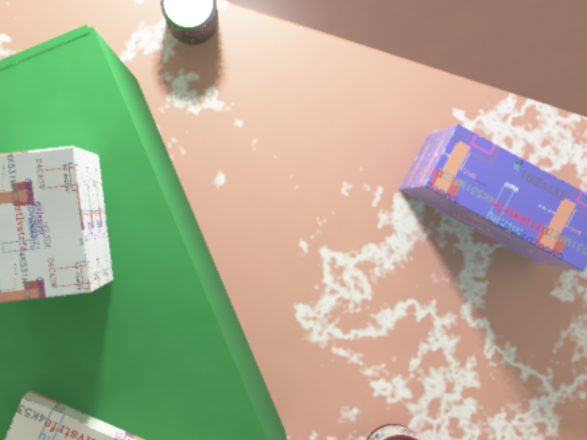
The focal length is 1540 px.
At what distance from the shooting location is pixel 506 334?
1.61m

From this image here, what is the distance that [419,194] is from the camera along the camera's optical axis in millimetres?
1513

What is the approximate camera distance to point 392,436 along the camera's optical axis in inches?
59.85

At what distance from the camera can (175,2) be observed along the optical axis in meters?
1.46

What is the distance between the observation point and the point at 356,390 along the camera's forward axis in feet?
5.26

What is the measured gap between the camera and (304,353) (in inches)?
63.03

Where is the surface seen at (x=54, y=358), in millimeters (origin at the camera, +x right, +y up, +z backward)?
(-175, -102, -1127)

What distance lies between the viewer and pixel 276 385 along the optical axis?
1.60m

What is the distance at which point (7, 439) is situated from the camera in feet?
3.57

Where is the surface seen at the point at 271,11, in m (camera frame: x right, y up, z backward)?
(-0.033, 0.313, -2.318)

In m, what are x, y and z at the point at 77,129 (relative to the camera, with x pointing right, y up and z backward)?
(-0.158, 0.066, -1.127)

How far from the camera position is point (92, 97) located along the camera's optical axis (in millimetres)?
1127
